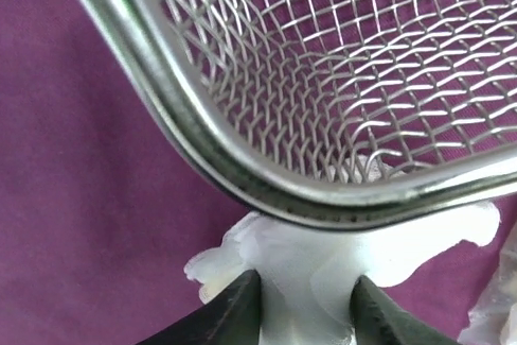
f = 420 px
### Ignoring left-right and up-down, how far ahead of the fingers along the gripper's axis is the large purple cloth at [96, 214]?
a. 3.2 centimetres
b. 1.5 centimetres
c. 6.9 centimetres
b. 1.5 centimetres

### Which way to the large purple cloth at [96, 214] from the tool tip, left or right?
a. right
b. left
b. left

